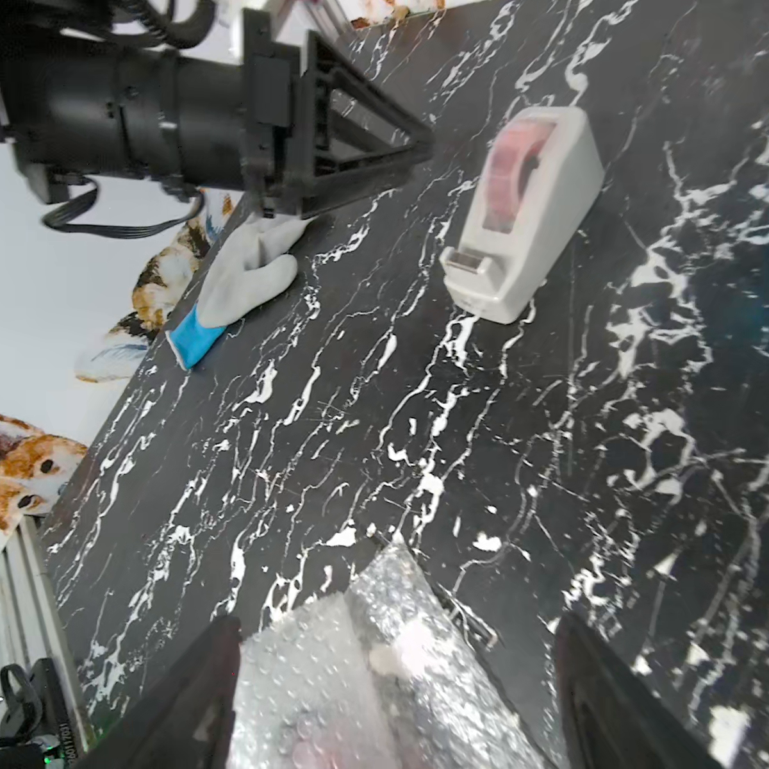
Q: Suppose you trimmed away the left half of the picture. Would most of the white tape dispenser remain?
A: Yes.
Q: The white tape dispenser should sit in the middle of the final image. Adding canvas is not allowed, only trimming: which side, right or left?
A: Left.
